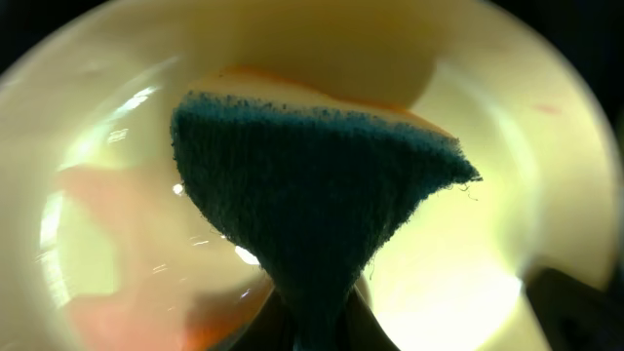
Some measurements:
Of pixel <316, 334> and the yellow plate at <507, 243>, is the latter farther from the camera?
Yes
